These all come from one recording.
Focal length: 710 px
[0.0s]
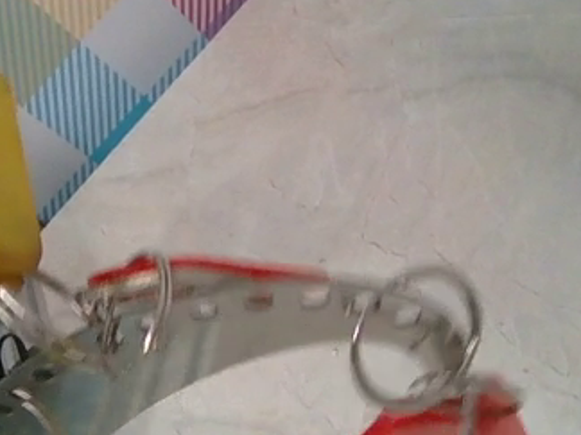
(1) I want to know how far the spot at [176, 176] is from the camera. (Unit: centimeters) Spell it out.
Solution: fifty-seven centimetres
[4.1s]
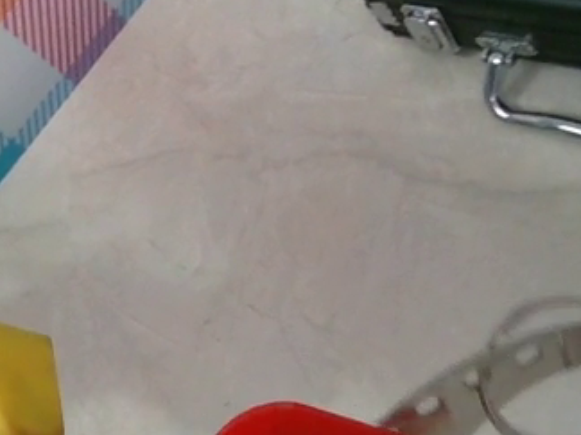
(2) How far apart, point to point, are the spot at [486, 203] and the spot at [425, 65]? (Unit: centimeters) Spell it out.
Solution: eleven centimetres
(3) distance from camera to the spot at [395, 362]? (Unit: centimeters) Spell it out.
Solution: thirty-nine centimetres
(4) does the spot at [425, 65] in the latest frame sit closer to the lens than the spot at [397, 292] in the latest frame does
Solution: no
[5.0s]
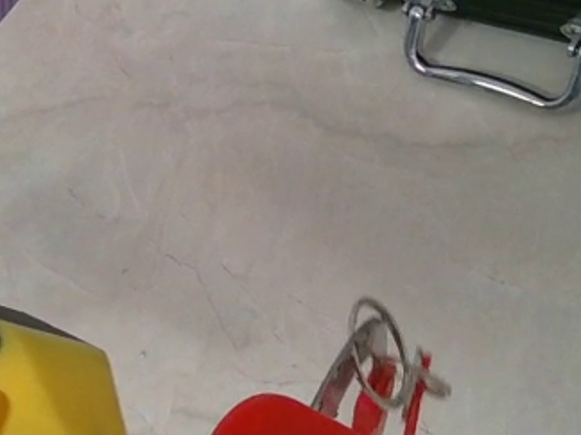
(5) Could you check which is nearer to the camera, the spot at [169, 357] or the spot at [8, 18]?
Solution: the spot at [169, 357]
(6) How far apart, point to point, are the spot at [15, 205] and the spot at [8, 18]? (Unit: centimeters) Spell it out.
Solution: twenty-one centimetres
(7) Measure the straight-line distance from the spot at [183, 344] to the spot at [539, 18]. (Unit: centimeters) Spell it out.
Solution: twenty-six centimetres
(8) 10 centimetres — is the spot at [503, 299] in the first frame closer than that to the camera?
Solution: no
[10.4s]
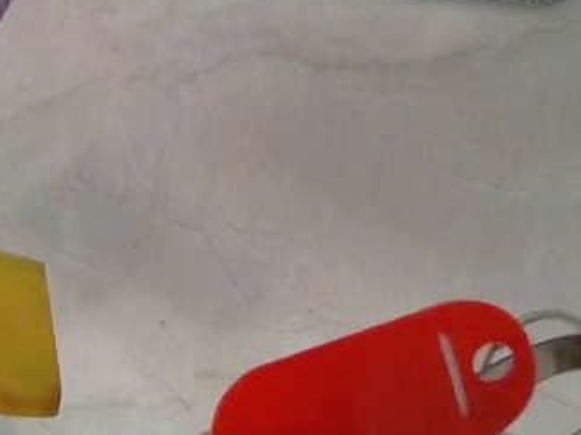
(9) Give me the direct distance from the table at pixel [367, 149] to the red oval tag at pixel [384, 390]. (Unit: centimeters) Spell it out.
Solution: twenty-seven centimetres
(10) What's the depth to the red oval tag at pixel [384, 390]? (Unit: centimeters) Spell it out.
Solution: twelve centimetres
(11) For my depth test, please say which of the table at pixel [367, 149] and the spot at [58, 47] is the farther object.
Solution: the spot at [58, 47]
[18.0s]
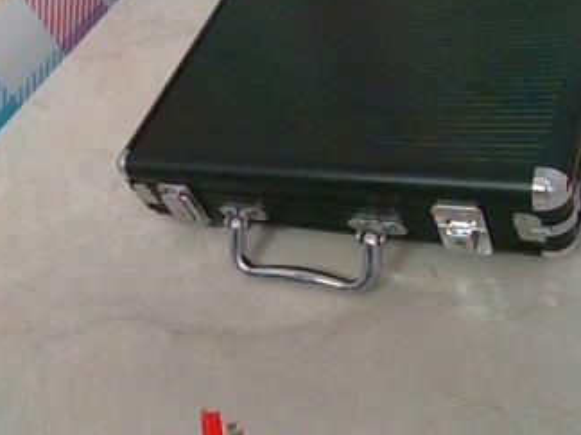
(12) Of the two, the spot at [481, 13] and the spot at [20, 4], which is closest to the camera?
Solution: the spot at [481, 13]
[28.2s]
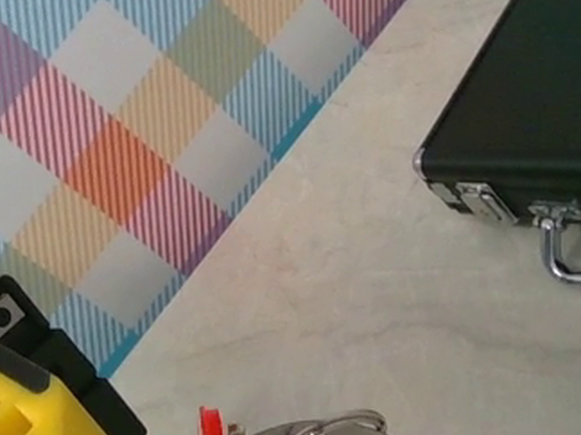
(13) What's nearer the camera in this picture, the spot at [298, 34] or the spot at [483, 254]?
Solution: the spot at [483, 254]
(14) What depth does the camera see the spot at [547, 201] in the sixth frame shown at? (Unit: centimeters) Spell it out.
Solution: forty-three centimetres
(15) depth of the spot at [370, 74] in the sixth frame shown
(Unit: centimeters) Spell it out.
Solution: seventy-six centimetres
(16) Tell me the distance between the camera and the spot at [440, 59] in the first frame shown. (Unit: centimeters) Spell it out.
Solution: forty-four centimetres
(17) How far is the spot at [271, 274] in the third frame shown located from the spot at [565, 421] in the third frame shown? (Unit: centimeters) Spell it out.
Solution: seventeen centimetres
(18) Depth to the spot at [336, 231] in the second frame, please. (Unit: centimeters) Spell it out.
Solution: forty-four centimetres
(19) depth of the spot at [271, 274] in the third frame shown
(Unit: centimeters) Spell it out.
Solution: forty-one centimetres
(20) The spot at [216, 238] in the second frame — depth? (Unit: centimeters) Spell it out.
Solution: forty-nine centimetres
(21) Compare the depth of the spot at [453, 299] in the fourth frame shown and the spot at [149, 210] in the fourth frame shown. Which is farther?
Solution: the spot at [149, 210] in the fourth frame shown
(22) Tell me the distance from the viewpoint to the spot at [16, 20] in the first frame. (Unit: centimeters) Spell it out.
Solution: sixty-three centimetres
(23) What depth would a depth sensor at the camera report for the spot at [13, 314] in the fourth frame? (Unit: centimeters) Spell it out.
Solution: eleven centimetres
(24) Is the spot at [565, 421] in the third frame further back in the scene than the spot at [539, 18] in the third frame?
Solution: no
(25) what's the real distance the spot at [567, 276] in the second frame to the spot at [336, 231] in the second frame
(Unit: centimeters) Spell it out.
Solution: fourteen centimetres
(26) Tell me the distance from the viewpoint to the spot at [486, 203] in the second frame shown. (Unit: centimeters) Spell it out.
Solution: forty centimetres
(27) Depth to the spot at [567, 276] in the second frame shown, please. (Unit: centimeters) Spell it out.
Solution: thirty-six centimetres
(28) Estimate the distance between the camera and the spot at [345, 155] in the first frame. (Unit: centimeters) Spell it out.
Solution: forty-five centimetres
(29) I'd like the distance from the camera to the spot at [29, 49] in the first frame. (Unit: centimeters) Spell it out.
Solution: sixty-five centimetres
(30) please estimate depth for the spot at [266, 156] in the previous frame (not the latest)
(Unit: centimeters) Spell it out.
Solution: forty-four centimetres
